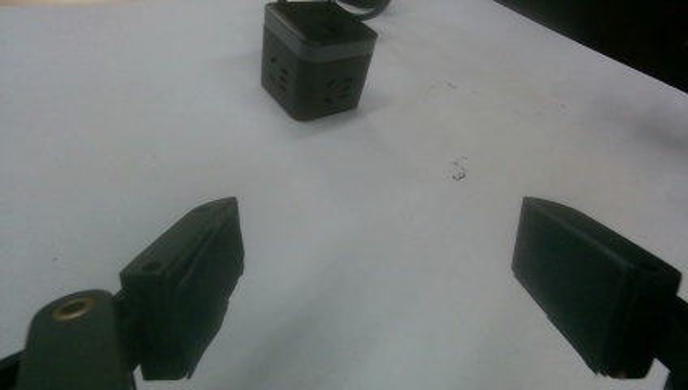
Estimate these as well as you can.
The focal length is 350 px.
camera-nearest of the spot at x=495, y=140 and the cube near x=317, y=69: cube near x=317, y=69
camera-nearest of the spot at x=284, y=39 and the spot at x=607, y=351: spot at x=607, y=351
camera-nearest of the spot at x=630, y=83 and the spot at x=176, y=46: spot at x=176, y=46
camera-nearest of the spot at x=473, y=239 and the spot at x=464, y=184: spot at x=473, y=239
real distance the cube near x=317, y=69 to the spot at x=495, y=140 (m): 0.16
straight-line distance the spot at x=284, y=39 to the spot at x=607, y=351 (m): 0.22
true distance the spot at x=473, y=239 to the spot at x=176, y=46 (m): 0.26
